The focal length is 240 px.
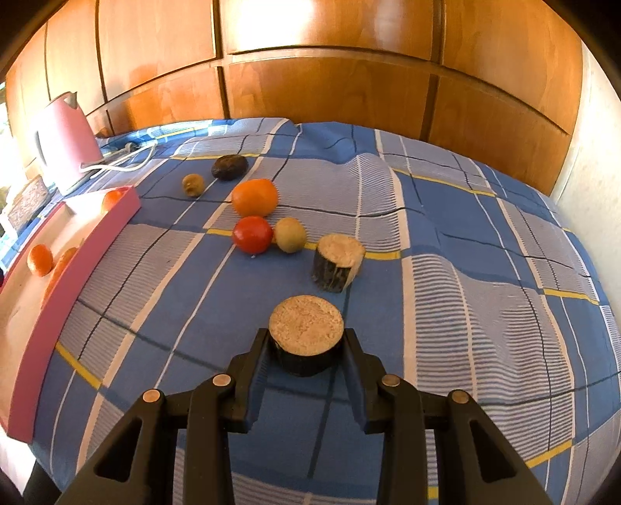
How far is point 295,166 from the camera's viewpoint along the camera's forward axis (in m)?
0.274

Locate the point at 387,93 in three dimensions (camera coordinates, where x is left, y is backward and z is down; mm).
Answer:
(-144, -317, -312)

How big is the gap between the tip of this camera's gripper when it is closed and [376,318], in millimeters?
45

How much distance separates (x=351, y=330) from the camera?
113mm

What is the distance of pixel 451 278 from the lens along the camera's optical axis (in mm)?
144

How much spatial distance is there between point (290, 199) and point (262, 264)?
0.087 metres

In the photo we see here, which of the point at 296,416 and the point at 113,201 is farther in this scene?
the point at 113,201

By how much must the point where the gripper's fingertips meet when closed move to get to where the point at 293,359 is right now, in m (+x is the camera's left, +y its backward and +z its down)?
(0.007, 0.027, 0.003)

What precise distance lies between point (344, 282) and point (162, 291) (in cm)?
13.0

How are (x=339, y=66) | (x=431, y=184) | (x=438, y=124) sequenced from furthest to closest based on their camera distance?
(x=438, y=124), (x=339, y=66), (x=431, y=184)

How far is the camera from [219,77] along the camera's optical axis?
332mm

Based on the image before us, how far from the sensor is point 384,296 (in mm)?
151

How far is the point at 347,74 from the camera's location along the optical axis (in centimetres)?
30.5

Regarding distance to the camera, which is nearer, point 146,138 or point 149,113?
point 149,113

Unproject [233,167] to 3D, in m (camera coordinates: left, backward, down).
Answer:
(0.084, -0.251, -0.121)

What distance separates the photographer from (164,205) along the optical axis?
23.1cm

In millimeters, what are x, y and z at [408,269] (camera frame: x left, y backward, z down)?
(-74, -161, -1)

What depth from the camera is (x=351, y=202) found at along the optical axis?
223 mm

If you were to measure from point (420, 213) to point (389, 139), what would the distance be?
0.675ft

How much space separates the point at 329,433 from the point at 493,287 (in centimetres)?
17.0

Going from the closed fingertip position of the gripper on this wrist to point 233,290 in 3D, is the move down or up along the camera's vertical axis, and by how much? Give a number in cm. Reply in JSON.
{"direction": "up", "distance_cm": 2.4}

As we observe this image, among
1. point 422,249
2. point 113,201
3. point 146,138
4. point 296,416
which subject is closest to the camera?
point 296,416

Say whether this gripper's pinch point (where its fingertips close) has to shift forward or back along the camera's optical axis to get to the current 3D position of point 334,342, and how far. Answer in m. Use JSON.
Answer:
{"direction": "back", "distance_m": 0.027}

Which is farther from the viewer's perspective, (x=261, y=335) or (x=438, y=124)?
(x=438, y=124)

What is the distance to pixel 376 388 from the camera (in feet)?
0.239

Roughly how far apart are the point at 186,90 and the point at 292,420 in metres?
0.571
